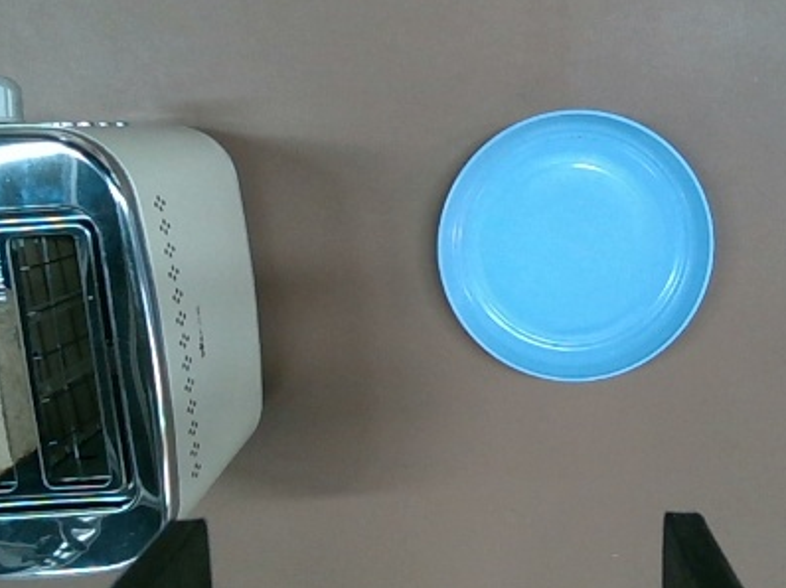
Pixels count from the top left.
**Is the blue plate near (577, 218) on the left or right of the gripper as seen in the photo? Answer in JSON.**
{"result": "right"}

**Say the move that gets the fingers lined up with the toaster near (103, 227). (in m) Round it. Answer in JSON. Count right and up as positive.**
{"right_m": -0.19, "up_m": 0.05}

**Q: Based on the wrist camera image, which vertical direction must the end effector shift to point directly at the blue plate near (577, 218)? Answer in JSON.**
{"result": "up"}

**How far does the blue plate near (577, 218) lie from the point of view of this shot? (in m) Round it. Answer in JSON.**
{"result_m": 0.57}

